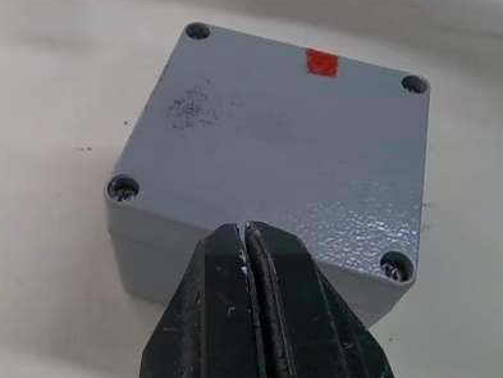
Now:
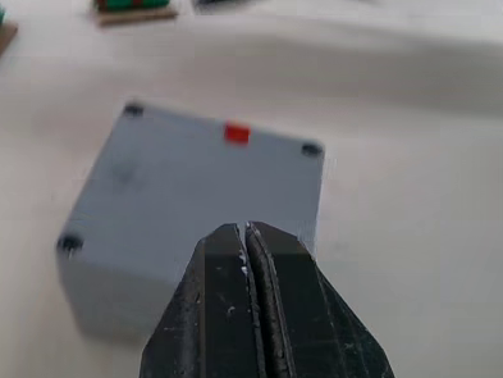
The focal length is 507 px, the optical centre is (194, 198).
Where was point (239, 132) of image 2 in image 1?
[326, 62]
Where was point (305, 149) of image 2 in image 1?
[405, 84]
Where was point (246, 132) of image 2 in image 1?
[333, 62]
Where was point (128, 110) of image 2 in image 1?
[190, 33]
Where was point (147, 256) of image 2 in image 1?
[217, 208]
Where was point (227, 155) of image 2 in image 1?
[311, 90]
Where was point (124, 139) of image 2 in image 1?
[186, 66]
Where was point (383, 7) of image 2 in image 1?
out of view
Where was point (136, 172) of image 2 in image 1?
[201, 106]
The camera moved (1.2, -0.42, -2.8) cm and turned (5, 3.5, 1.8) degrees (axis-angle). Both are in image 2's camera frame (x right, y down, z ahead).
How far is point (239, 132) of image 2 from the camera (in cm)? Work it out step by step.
Same point in image 1: (326, 62)
Lens distortion: small
With the camera's turn undone = (326, 62) rotated by (-5, -3.5, -1.8) degrees = (288, 107)
Disparity in x = 288 − 239 = 49 px
Pixels from centre = 288 − 194 = 94 px
Depth = (focal length × move right − pixels from centre × move ahead) ÷ disparity = (507 × 1.2 − 94 × (-2.8)) ÷ 49 = (608.4 − (-263.2)) ÷ 49 = 871.6 ÷ 49 = 17.8 cm
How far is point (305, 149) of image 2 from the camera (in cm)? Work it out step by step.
Same point in image 1: (405, 84)
Lens distortion: small
With the camera's turn undone = (405, 84) rotated by (-5, -3.5, -1.8) degrees = (364, 126)
Disparity in x = 364 − 305 = 59 px
Pixels from centre = 364 − 194 = 170 px
Depth = (focal length × move right − pixels from centre × move ahead) ÷ disparity = (507 × 1.2 − 170 × (-2.8)) ÷ 59 = (608.4 − (-476)) ÷ 59 = 1084.4 ÷ 59 = 18.4 cm
